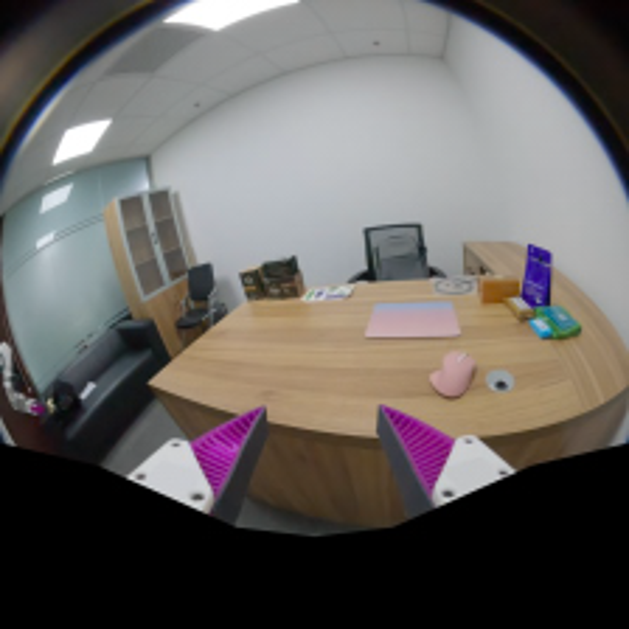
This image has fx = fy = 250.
Q1. What is the direct line distance between the black office chair at (397, 254) and the flat pink mouse mat at (414, 321)? Round it.
A1. 0.9 metres

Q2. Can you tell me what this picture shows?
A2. It is a wide fisheye view of an office, with two gripper fingers in front of a wooden desk holding a few small items, and chairs, a sofa and a cabinet around it.

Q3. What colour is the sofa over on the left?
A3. The sofa is black or very dark grey.

Q4. What distance separates the wooden desk at (282, 352) from point (119, 304)? Round it.
A4. 2.7 metres

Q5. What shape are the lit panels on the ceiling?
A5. Flat rectangles

Q6. What is the distance between the camera and the flat pink mouse mat at (414, 321)? Round it.
A6. 0.7 metres

Q7. What's the depth of point (127, 372) in this frame? Round it.
A7. 1.5 metres

